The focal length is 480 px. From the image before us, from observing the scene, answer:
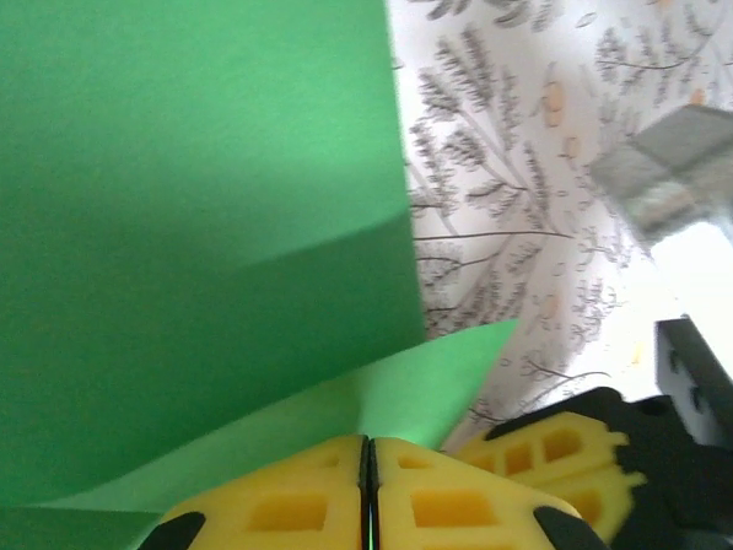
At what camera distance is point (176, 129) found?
3.13 inches

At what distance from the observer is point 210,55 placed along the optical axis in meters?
0.081

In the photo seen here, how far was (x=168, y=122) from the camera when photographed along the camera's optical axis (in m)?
0.079

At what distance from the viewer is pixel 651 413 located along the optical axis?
0.121m

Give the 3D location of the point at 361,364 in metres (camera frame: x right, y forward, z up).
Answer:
(-0.001, 0.114, -0.021)

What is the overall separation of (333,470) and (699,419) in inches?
3.60

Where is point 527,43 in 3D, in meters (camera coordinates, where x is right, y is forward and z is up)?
(0.046, 0.138, 0.066)

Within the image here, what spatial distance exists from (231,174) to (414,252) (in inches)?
2.02

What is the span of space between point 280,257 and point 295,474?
4.2 centimetres

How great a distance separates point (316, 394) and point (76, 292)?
4.9cm

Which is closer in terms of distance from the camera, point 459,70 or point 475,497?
point 475,497

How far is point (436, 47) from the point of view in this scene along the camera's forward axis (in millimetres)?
115

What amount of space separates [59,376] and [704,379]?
13.7 cm

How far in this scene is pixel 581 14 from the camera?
0.154 metres

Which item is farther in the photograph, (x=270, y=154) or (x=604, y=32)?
(x=604, y=32)

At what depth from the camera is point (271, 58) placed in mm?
89

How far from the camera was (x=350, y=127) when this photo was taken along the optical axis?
0.103m

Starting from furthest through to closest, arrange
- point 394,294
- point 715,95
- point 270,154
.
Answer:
point 715,95, point 394,294, point 270,154

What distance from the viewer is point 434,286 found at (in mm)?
128

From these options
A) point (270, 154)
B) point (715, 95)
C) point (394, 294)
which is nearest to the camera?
point (270, 154)

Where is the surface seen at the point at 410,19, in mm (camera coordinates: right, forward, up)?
(10, 109, 58)

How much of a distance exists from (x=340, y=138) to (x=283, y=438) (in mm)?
63
